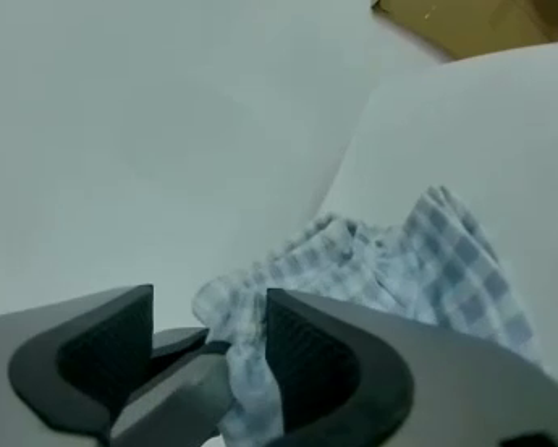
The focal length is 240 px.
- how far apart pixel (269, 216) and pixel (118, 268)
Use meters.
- approx 0.365 meters
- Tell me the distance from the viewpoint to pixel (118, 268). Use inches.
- Maybe 19.3 inches.
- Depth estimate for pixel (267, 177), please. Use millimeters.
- Around 482 millimeters.
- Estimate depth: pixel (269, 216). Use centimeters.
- That's 51.2 centimeters.
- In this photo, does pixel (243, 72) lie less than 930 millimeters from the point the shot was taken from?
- Yes.
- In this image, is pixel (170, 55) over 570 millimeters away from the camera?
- No.
